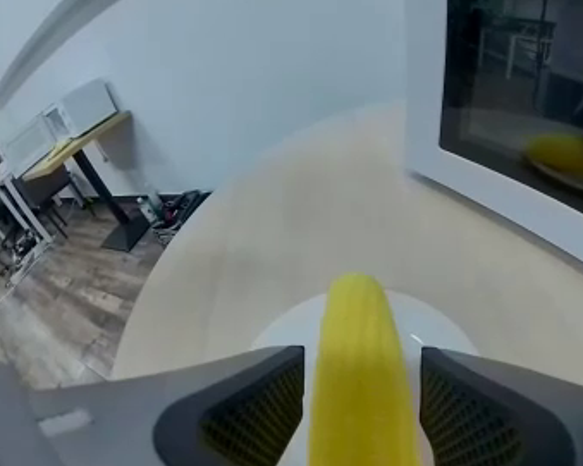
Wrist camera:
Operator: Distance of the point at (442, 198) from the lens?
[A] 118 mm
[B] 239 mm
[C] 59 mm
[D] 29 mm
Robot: [B]
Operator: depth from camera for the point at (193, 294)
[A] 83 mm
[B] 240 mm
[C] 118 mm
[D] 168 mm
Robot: [B]
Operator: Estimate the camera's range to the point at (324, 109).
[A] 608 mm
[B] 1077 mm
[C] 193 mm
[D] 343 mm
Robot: [B]
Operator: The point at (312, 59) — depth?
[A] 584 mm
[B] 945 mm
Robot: [B]
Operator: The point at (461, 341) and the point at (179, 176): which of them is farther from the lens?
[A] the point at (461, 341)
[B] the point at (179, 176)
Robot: [B]
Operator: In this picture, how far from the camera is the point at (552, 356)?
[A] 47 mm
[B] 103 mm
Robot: [B]
